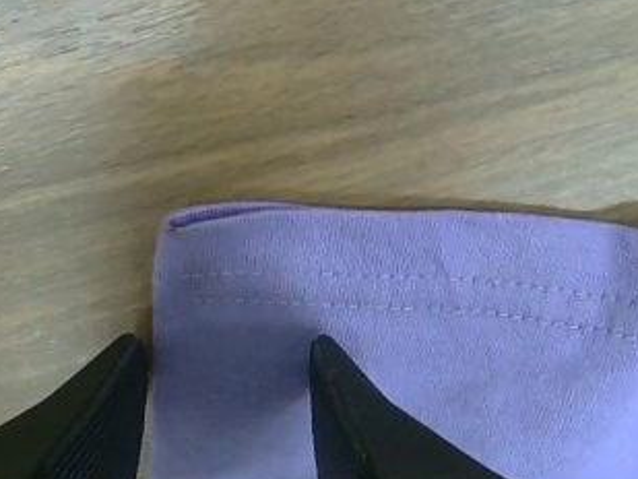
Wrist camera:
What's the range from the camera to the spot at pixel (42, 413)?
10.1 centimeters
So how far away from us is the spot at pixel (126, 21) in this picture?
13.1 centimeters
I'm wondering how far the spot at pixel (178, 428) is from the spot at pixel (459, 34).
8.9 centimeters
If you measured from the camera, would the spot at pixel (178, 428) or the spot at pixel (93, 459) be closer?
the spot at pixel (93, 459)
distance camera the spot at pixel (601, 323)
15.5 centimeters
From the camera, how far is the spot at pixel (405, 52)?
13.6 centimeters
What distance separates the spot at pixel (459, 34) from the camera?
13.5 centimeters
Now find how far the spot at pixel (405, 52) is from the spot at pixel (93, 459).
8.1 centimeters
